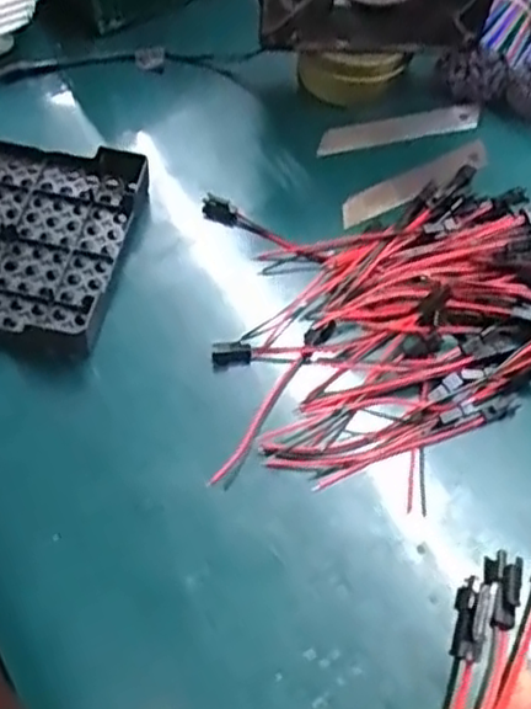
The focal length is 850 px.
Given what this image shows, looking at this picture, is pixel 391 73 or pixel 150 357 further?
pixel 391 73

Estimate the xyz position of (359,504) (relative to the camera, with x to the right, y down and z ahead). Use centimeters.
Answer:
(4.1, 6.5, 36.9)

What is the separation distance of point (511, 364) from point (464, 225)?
0.259ft

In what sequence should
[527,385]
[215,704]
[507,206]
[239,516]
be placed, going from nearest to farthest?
[215,704], [239,516], [527,385], [507,206]

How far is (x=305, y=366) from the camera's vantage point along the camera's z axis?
1.313 ft

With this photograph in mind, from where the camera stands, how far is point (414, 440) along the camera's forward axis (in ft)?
1.265

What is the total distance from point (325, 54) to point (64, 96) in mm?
148

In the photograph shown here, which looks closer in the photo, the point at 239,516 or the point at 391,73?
the point at 239,516

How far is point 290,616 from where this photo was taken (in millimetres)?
342

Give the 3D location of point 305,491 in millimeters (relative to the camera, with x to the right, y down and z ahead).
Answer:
(18, 60, 372)

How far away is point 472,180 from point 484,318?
0.091 m

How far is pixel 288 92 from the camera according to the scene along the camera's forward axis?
50.5 centimetres

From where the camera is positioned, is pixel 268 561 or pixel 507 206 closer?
pixel 268 561

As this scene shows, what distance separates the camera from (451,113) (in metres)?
0.487

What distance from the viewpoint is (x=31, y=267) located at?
0.413 meters

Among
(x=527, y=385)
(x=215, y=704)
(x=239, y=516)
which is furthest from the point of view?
(x=527, y=385)

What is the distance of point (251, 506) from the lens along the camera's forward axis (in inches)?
14.45

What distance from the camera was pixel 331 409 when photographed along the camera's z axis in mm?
392

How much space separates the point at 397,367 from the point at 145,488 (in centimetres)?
12.9

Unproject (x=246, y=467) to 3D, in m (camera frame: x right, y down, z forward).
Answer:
(-0.008, 0.050, 0.374)

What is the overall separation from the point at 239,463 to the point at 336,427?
48 mm

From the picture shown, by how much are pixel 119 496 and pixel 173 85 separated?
26.2cm

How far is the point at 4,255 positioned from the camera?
1.360 feet
